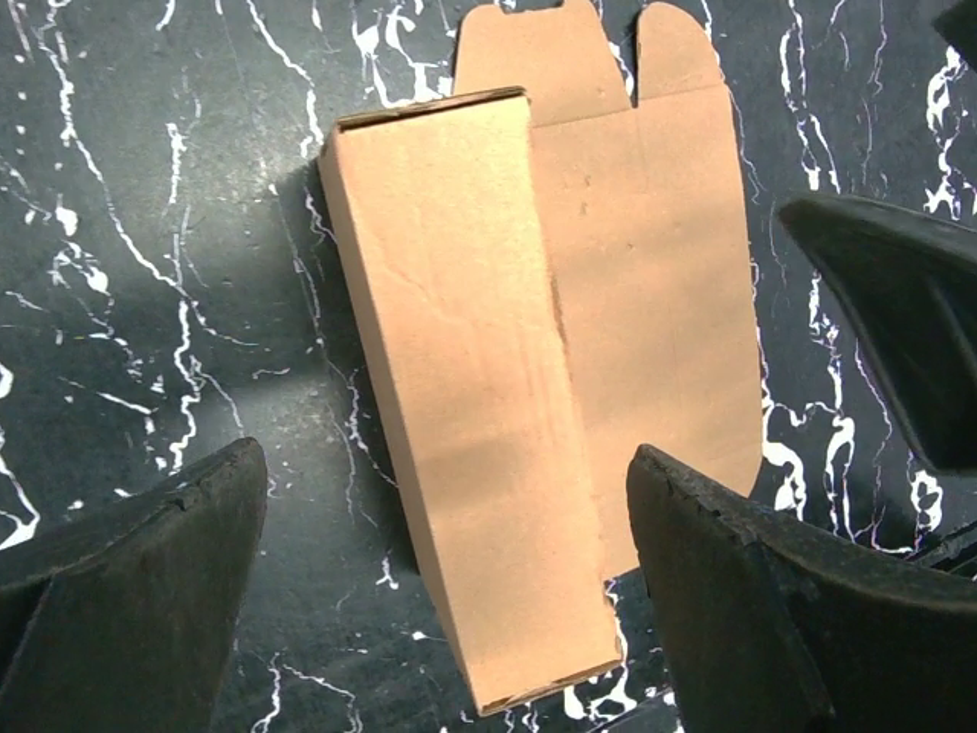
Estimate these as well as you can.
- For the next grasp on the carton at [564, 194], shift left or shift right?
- right
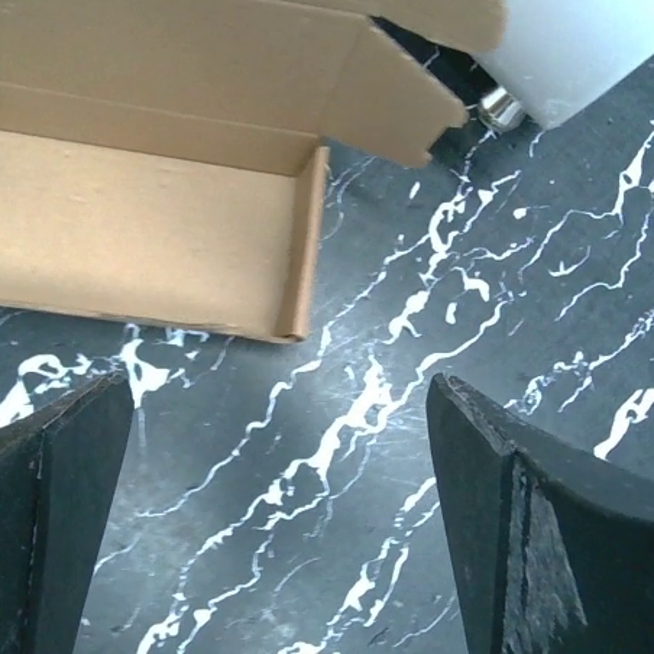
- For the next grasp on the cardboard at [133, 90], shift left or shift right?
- left
